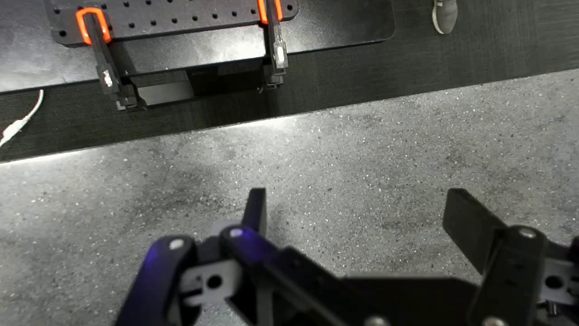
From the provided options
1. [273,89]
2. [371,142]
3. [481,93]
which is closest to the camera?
[371,142]

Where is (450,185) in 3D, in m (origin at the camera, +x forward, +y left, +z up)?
(0.467, -0.223, -0.030)

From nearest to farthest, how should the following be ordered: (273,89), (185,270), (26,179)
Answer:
1. (185,270)
2. (26,179)
3. (273,89)

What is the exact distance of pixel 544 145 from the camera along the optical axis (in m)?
0.504

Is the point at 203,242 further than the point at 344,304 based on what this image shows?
Yes

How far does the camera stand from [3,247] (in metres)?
0.340

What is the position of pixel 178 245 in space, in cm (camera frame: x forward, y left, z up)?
(10.5, 3.6, -2.6)

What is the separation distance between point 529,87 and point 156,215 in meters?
0.544

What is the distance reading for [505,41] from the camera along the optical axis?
1.658 m

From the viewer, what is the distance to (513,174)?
0.493 m

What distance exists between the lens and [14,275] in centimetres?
34.4

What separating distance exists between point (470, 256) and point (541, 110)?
48.4 cm

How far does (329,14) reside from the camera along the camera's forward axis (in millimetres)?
527

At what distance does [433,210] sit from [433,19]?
140.2cm

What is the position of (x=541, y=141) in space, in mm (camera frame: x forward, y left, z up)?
(502, -376, 35)

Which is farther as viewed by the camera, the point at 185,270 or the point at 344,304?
the point at 185,270

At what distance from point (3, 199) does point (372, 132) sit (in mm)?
417

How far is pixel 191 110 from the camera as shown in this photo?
1319 millimetres

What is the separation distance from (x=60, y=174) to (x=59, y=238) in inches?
2.69

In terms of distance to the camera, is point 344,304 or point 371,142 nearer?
point 344,304

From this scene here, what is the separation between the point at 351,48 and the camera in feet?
4.811

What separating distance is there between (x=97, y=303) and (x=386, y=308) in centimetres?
39.1

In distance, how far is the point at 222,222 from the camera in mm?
388
